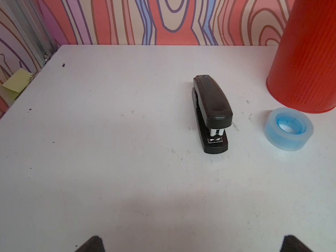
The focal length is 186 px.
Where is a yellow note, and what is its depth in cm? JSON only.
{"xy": [16, 84], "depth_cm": 30.5}
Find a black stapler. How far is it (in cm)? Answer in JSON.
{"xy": [213, 108], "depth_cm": 19.3}
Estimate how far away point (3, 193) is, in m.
0.180
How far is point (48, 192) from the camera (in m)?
0.182
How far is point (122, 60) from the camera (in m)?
0.331
